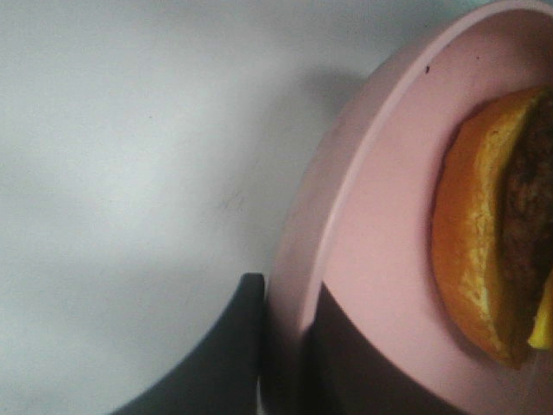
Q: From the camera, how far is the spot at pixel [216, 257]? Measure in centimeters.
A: about 21 centimeters
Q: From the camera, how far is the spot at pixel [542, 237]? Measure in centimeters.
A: about 13 centimeters
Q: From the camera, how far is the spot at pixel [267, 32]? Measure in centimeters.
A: about 19 centimeters
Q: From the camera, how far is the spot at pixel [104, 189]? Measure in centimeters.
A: about 17 centimeters
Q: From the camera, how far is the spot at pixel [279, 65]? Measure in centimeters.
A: about 20 centimeters
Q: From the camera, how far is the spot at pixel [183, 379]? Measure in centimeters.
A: about 7 centimeters
